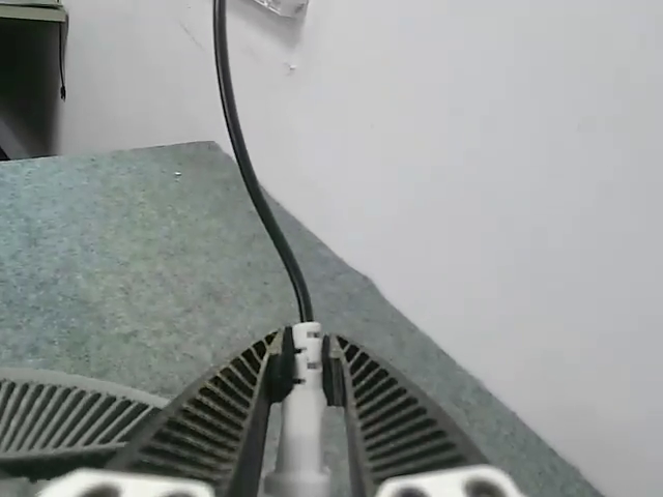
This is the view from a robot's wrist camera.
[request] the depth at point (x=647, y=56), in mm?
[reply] It's 369mm away.
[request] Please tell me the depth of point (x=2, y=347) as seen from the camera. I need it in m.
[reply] Close to 0.39m.
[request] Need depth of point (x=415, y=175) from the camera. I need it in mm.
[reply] Depth: 535mm.
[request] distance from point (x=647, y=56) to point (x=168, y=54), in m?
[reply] It comes to 0.72m.
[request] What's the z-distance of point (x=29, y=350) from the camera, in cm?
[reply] Roughly 40cm from the viewpoint.
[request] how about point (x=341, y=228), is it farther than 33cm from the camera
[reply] Yes
